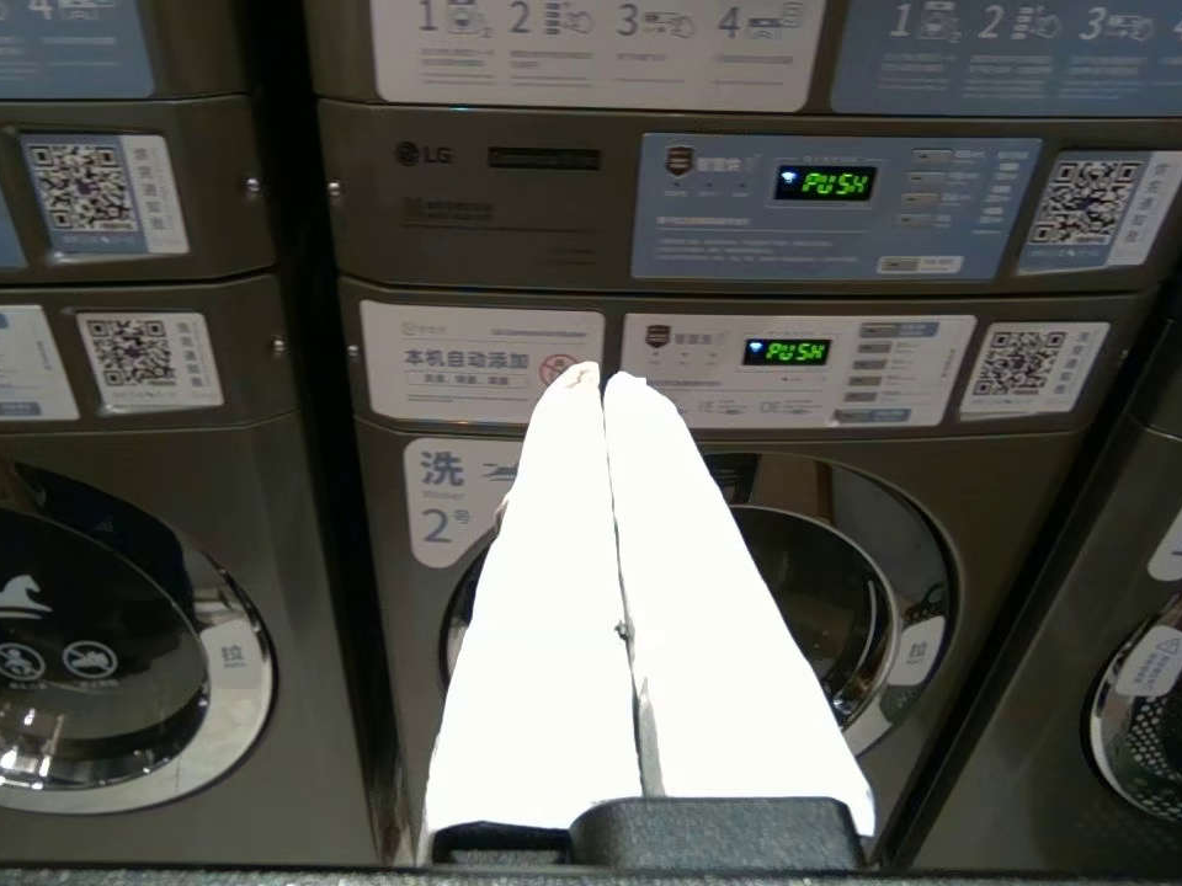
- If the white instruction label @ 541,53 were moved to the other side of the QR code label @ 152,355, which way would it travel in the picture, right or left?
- left
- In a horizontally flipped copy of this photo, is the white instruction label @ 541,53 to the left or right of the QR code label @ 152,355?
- left
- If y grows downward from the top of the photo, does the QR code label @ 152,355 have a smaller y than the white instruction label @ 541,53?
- no
